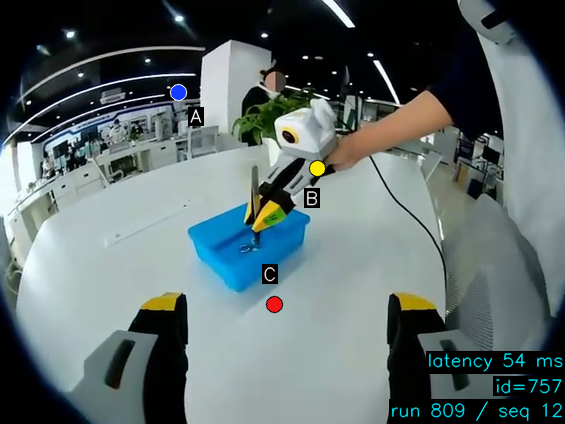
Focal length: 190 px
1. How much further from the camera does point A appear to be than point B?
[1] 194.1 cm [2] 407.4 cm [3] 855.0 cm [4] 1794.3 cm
2
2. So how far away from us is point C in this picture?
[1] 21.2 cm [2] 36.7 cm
1
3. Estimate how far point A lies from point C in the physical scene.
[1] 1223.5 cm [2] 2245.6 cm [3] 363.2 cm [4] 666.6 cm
4
